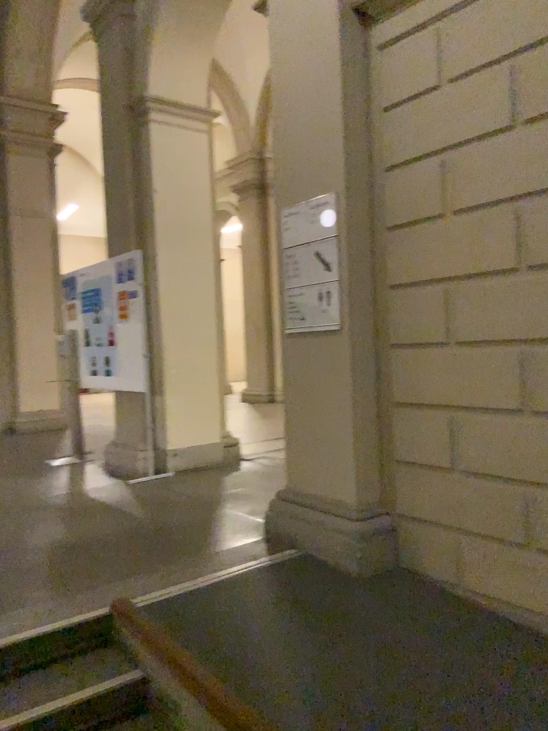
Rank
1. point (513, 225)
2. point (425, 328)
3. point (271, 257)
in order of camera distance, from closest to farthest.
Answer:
point (513, 225) < point (425, 328) < point (271, 257)

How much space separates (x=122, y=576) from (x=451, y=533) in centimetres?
154

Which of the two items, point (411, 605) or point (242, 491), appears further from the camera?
point (242, 491)

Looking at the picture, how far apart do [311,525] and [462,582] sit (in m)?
0.78

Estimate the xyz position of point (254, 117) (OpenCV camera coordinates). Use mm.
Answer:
(-102, -1300, 3279)

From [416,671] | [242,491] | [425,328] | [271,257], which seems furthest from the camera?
[242,491]

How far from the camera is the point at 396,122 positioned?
287cm

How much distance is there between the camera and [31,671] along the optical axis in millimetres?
2281

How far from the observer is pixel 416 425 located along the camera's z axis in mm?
2861

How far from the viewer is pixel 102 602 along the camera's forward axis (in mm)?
2602

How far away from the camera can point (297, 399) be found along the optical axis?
3.18 m

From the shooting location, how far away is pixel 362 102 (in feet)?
9.91

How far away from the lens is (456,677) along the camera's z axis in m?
2.09

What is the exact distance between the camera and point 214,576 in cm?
281

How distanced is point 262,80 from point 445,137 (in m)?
1.17

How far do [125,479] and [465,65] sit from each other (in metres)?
3.82

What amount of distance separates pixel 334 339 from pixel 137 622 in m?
1.62

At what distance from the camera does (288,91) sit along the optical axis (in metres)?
3.21

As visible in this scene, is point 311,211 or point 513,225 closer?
point 513,225

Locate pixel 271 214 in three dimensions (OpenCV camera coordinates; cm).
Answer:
(-1, -78, 330)

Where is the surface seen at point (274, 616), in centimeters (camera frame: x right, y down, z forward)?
(0, 106, 247)

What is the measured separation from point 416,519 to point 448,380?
0.70m

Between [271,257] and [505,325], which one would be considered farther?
[271,257]
